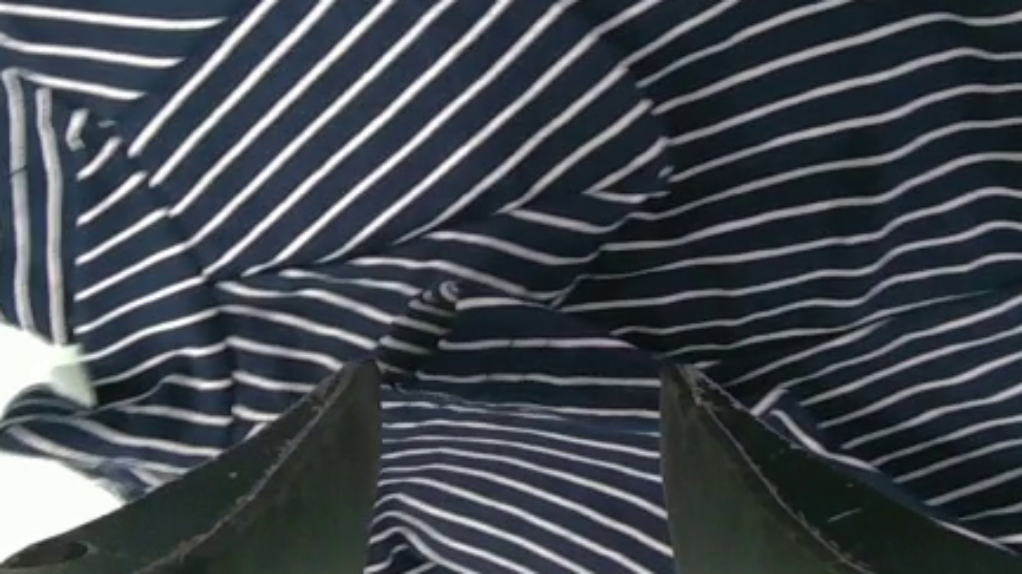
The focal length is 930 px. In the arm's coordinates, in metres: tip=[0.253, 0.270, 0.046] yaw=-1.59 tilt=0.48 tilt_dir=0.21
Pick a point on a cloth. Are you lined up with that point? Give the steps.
Cloth: pixel (522, 55)
Going straight down, the gripper lands at: (532, 323)
Offset right in the image ≈ -0.001 m
Offset up in the image ≈ 0.048 m
Image right, in the arm's axes = (cos(yaw), sin(yaw)) = (cos(-1.59), sin(-1.59)) = (-0.019, -1.000)
Image up, in the arm's axes = (-sin(yaw), cos(yaw)) = (1.000, -0.019)
Move = offset right · image right + offset up · image up = -0.001 · (-0.019, -1.000) + 0.048 · (1.000, -0.019) = (0.048, 0.000) m
Target = tip + move = (0.253, 0.270) + (0.048, 0.000) = (0.301, 0.270) m
Length of the move = √(0.048² + 0.000²) = 0.048 m
Lined up (within 0.02 m)? 0.048 ≥ 0.02, so no
